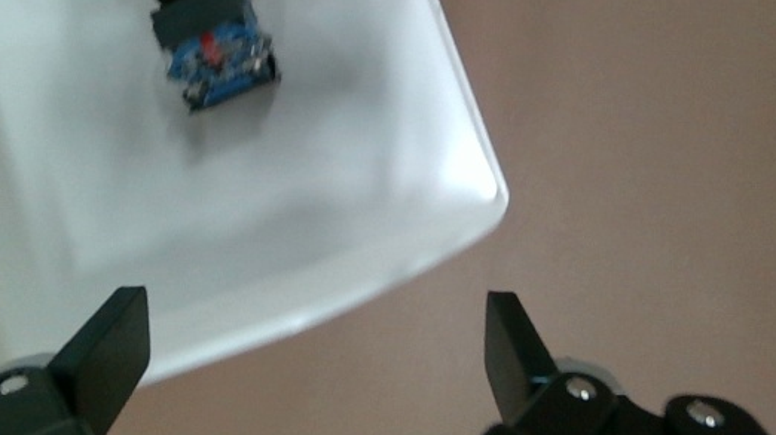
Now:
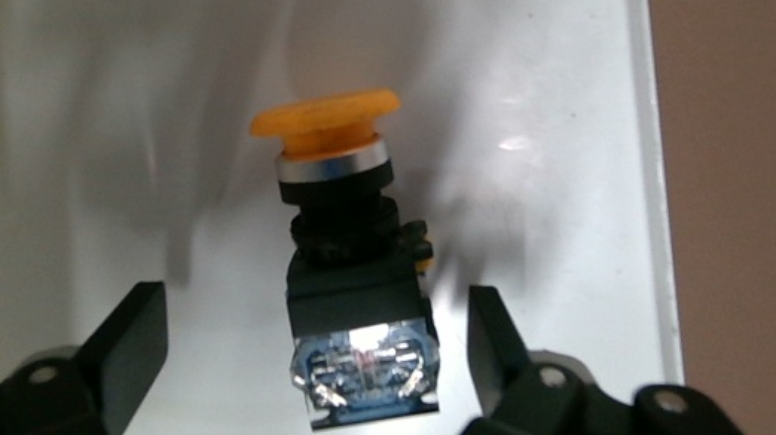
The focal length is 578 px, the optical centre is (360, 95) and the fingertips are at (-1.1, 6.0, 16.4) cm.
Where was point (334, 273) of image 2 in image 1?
[179, 0]
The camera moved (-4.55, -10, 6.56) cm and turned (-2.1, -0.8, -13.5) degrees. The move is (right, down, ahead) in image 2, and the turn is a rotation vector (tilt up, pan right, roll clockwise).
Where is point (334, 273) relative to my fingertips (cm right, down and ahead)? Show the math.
Match in image 1: (179, 0)
Lens distortion: small
Without the rotation = (179, 0) rotated by (2.1, 0.8, 13.5) degrees = (216, -60)
Shift in y = -60 - 273 = -333 px
Pixels from centre = -60 - 95 = -155 px
Depth = (focal length * move down - pixels from centre * move ahead) / shift = (578 * (-10) - (-155) * 6.56) / (-333) = (-5780 - (-1016.8)) / (-333) = -4763.2 / (-333) = 14.3 cm
Right of the camera = (x - centre x) * depth / focal length = (334 - 360) * 14.3 / 578 = -0.6 cm
Down from the camera = (y - centre y) * depth / focal length = (273 - 95) * 14.3 / 578 = 4.4 cm
From the fingertips = (right, down, depth) - fingertips = (-0.6, 4.4, 14.3) - (-1.1, 6.0, 16.4) = (0.5, -1.6, -2.1) cm
Between the fingers? maybe
